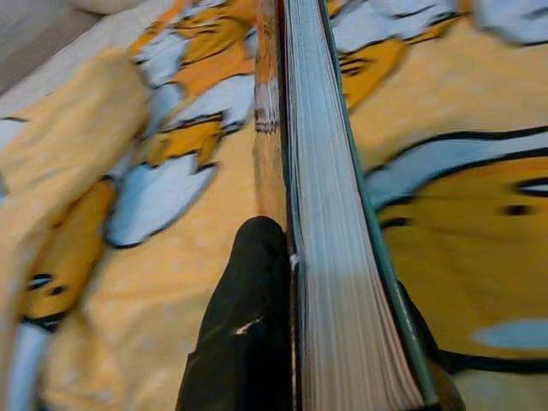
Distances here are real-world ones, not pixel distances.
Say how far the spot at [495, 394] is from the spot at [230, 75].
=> 422 millimetres
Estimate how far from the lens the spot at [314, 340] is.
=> 63 millimetres
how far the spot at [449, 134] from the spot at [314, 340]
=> 210 millimetres
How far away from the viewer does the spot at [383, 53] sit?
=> 334 millimetres
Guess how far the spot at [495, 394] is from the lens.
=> 143 millimetres
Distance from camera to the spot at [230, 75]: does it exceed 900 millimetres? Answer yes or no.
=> no
